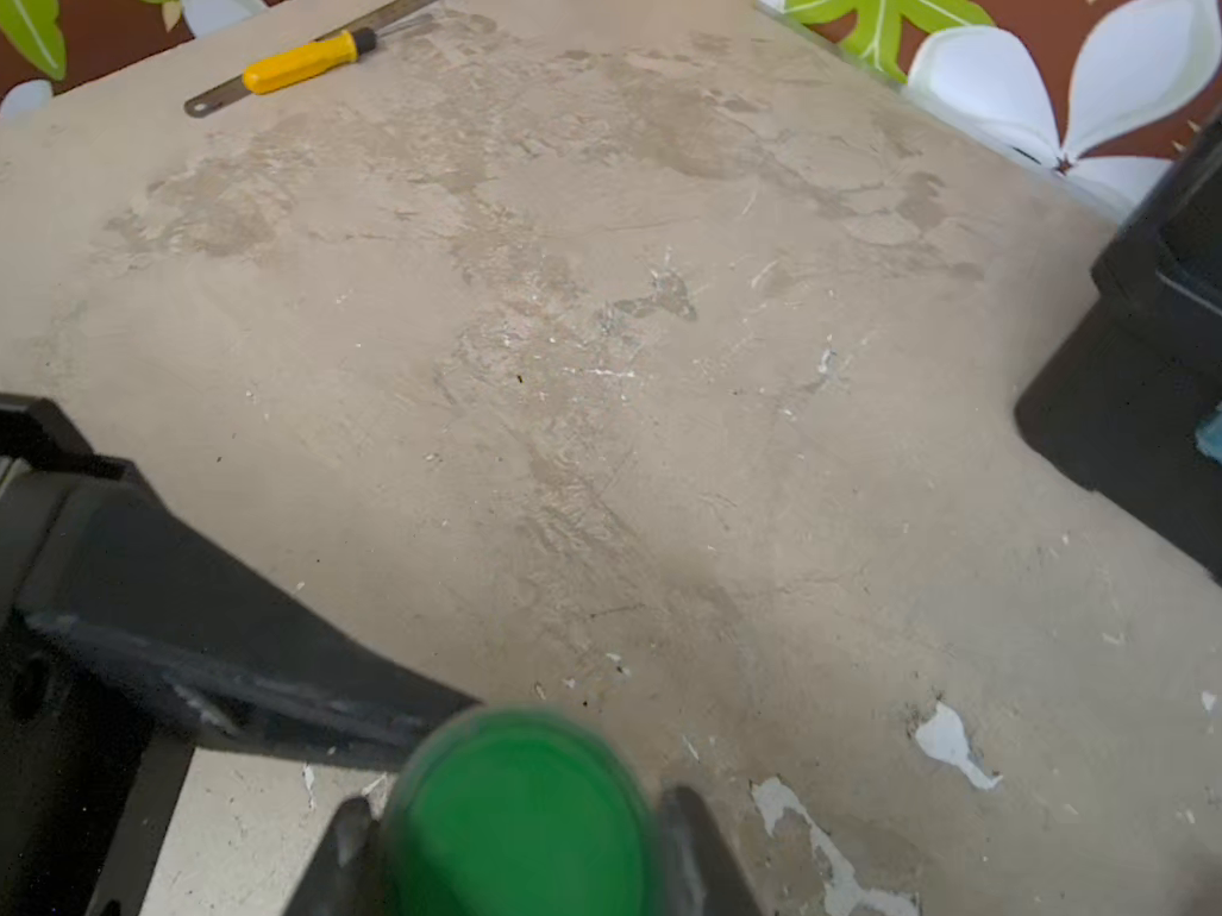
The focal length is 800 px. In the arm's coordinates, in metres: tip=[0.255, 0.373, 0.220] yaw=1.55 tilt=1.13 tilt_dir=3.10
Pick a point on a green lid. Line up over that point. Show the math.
Green lid: at (520, 908)
Where the gripper would land: (508, 841)
Gap right in the image: about 0.001 m
Gap up in the image: about -0.007 m
Image right, in the arm's axes = (cos(yaw), sin(yaw)) = (cos(1.55), sin(1.55)) = (0.021, 1.000)
Image up, in the arm's axes = (-sin(yaw), cos(yaw)) = (-1.000, 0.021)
Move = gap right * image right + gap up * image up = 0.001 * (0.021, 1.000) + (-0.007) * (-1.000, 0.021) = (0.007, 0.001) m
Goal = tip + move = (0.255, 0.373) + (0.007, 0.001) = (0.262, 0.374) m
Length of the move = sqrt(0.007^2 + 0.001^2) = 0.007 m
Already lined up (within 0.02 m)? 0.007 < 0.02, so yes
